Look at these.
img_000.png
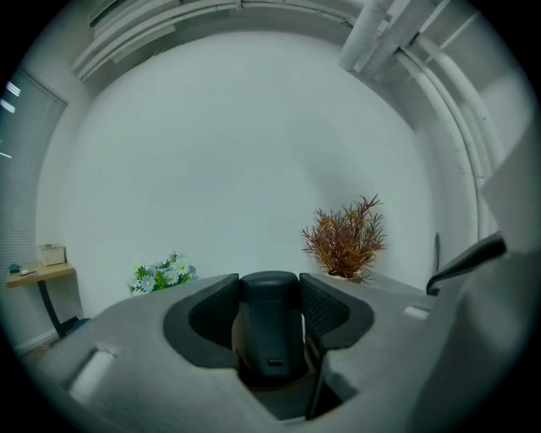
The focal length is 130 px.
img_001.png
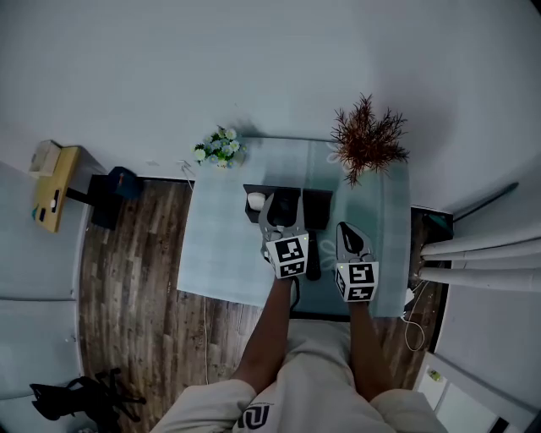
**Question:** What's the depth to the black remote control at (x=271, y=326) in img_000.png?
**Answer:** 78 mm

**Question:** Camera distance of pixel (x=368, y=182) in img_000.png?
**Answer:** 422 mm

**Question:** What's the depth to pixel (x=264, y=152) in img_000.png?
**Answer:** 391 mm

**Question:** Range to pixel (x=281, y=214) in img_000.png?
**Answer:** 376 mm

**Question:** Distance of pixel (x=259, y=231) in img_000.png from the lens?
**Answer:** 364 mm

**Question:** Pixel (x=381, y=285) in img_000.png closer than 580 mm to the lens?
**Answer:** Yes

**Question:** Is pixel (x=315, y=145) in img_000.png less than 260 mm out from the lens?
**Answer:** No

